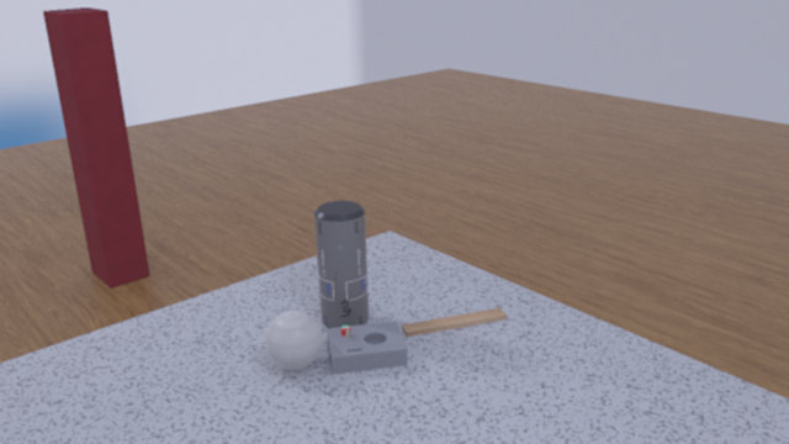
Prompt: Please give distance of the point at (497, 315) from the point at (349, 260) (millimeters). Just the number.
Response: 178

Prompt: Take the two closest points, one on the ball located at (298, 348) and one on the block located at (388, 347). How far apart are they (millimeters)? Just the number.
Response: 7

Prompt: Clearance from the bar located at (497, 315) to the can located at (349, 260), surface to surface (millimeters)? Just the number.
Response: 39

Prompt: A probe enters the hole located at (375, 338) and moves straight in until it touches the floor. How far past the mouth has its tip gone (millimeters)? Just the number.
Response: 9

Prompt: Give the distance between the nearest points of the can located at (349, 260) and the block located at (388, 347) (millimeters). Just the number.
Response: 21

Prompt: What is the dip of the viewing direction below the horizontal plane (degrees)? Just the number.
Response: 21

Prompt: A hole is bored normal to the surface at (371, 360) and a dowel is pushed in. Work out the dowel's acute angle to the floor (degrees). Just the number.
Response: 0

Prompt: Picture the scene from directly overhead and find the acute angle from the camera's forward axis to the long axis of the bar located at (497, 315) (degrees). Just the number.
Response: 73

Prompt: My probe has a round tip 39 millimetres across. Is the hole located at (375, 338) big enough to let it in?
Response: no

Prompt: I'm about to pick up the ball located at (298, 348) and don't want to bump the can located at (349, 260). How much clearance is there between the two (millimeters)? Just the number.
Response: 44

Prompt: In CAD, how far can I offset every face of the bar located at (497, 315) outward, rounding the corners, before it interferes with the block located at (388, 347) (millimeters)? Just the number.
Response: 10

